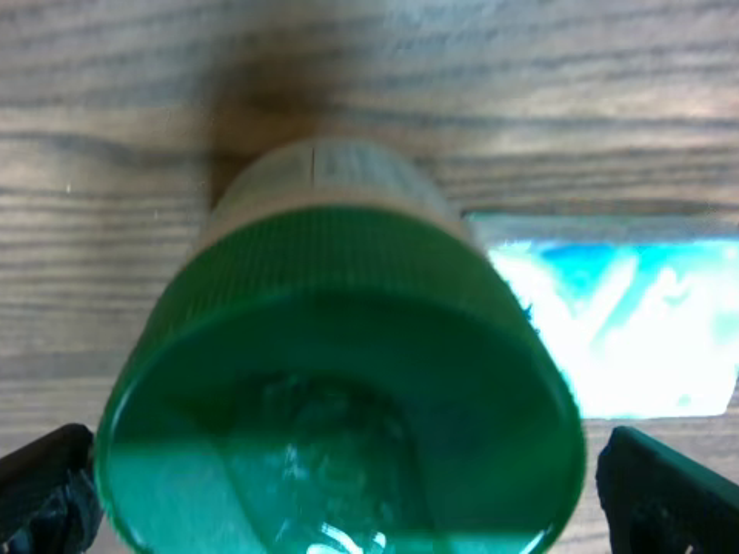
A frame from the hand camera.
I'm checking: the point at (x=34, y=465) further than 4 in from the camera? No
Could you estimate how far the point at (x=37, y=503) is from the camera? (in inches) 2.8 in
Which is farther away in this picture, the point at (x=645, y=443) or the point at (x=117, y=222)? The point at (x=117, y=222)
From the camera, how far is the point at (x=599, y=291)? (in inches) 4.8 in
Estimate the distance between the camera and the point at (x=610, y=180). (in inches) 5.5 in
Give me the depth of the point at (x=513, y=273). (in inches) 4.8 in
